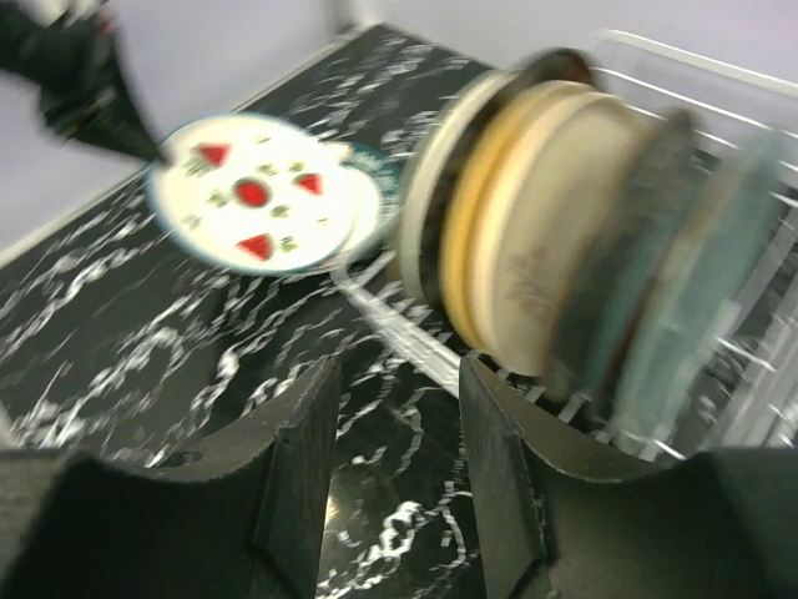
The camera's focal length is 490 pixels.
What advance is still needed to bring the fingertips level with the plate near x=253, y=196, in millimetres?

310

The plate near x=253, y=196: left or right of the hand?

left

